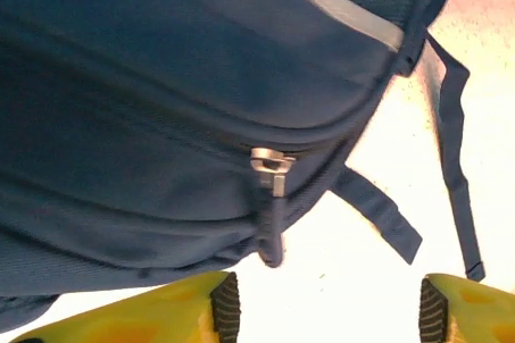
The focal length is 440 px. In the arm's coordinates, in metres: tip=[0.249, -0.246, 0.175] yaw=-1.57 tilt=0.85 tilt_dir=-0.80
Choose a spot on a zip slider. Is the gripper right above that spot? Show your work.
Zip slider: at (272, 165)
Spot straight below the gripper: (186, 245)
Gap right in the image ≈ 0.015 m
Gap up in the image ≈ 0.028 m
Image right, in the arm's axes = (cos(yaw), sin(yaw)) = (cos(-1.57), sin(-1.57)) = (0.001, -1.000)
Image up, in the arm's axes = (-sin(yaw), cos(yaw)) = (1.000, 0.001)
Move = gap right × image right + gap up × image up = 0.015 × (0.001, -1.000) + 0.028 × (1.000, 0.001) = (0.028, -0.015) m
Goal = tip + move = (0.249, -0.246) + (0.028, -0.015) = (0.277, -0.261) m
Distance to move = √(0.028² + (-0.015)²) = 0.032 m
Lined up (within 0.02 m)? 0.032 ≥ 0.02, so no
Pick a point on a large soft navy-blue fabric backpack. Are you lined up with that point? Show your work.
Large soft navy-blue fabric backpack: at (187, 32)
Spot straight below the gripper: (186, 245)
Gap right in the image ≈ -0.014 m
Gap up in the image ≈ 0.065 m
Image right, in the arm's axes = (cos(yaw), sin(yaw)) = (cos(-1.57), sin(-1.57)) = (0.001, -1.000)
Image up, in the arm's axes = (-sin(yaw), cos(yaw)) = (1.000, 0.001)
Move = gap right × image right + gap up × image up = -0.014 × (0.001, -1.000) + 0.065 × (1.000, 0.001) = (0.065, 0.014) m
Goal = tip + move = (0.249, -0.246) + (0.065, 0.014) = (0.314, -0.232) m
Distance to move = √(0.065² + 0.014²) = 0.066 m
Lined up (within 0.02 m)? 0.066 ≥ 0.02, so no
